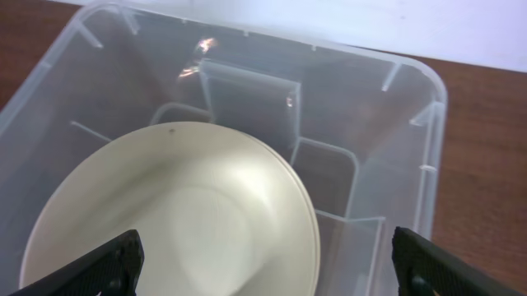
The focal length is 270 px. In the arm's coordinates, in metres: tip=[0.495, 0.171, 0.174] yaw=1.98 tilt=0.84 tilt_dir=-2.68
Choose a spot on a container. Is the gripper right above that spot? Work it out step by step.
Container: at (341, 104)
Going straight down, the gripper lands at: (269, 256)
Offset right in the picture ≈ 0.063 m
Offset up in the picture ≈ 0.121 m
Picture right, in the arm's axes = (cos(yaw), sin(yaw)) = (cos(1.98), sin(1.98)) = (-0.398, 0.917)
Picture up, in the arm's axes = (-sin(yaw), cos(yaw)) = (-0.917, -0.398)
Move = offset right · picture right + offset up · picture up = 0.063 · (-0.398, 0.917) + 0.121 · (-0.917, -0.398) = (-0.136, 0.010) m
Target = tip + move = (0.495, 0.171) + (-0.136, 0.010) = (0.359, 0.181) m
Distance to move = √((-0.136)² + 0.010²) = 0.136 m
Lined up (within 0.02 m)? 0.136 ≥ 0.02, so no
